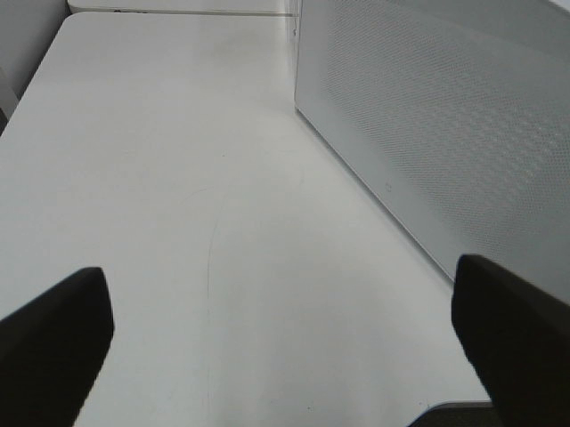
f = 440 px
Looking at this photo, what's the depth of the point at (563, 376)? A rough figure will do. 3 inches
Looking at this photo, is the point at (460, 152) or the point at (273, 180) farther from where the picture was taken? the point at (273, 180)
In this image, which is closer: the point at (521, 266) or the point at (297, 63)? the point at (521, 266)
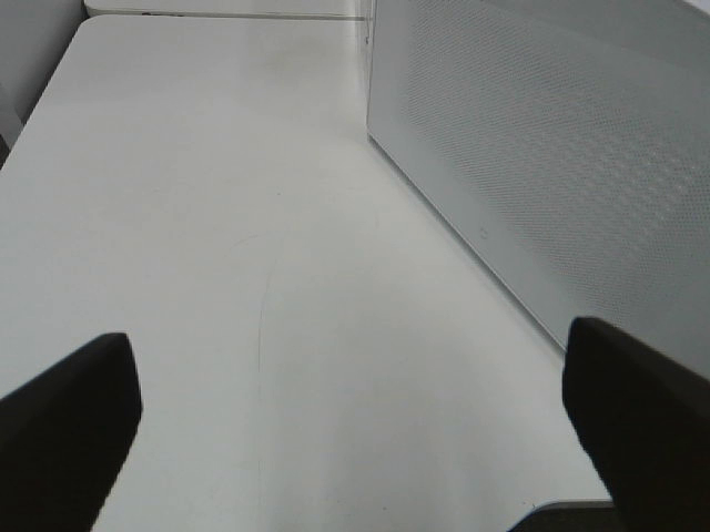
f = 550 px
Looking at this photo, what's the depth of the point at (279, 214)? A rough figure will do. 19 inches
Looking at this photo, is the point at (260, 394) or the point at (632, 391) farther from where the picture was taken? the point at (260, 394)
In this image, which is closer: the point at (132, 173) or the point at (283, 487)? the point at (283, 487)
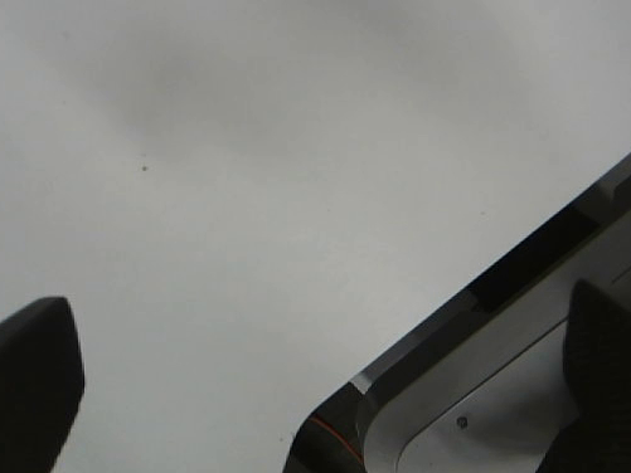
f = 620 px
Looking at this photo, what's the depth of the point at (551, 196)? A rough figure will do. 11 inches
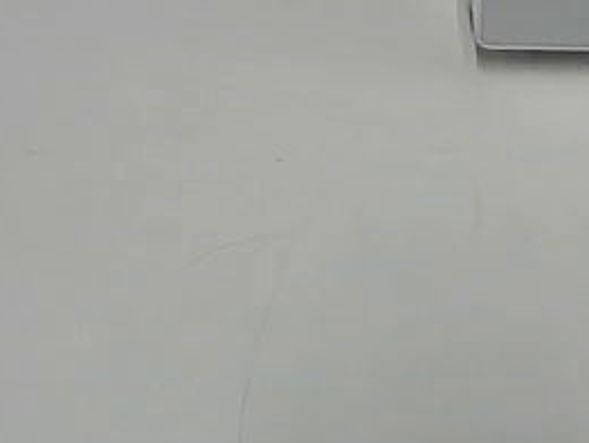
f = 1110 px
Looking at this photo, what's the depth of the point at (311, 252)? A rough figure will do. 18 inches
